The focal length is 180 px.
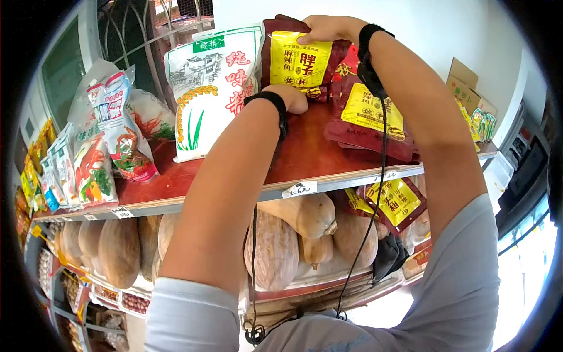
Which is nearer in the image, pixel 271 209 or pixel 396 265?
pixel 271 209

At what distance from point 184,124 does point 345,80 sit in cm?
38.5

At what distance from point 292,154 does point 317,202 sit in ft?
0.460

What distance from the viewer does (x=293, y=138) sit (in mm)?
351

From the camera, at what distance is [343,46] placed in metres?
0.287

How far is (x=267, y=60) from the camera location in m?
0.340

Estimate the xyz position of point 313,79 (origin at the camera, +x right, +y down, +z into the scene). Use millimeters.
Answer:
(58, -236, 367)

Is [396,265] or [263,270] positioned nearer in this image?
[263,270]

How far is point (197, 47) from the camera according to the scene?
24.0 cm

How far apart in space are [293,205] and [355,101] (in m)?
0.267

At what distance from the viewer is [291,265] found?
43.6cm

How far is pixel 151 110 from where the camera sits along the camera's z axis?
0.249 meters

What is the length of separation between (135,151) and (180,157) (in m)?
0.091

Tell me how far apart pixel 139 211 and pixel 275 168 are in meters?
0.284

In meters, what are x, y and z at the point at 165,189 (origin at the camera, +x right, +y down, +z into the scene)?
(-0.217, 0.014, 0.267)

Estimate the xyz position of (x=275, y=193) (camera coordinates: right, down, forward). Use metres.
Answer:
(-0.020, 0.019, 0.298)

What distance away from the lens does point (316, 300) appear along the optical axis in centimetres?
69.3

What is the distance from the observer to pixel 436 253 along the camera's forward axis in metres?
0.133

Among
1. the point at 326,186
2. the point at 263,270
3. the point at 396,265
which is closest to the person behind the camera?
the point at 326,186

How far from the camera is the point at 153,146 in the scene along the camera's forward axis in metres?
0.343

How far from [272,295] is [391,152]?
518 mm

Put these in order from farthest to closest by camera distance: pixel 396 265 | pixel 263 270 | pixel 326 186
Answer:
pixel 396 265, pixel 263 270, pixel 326 186
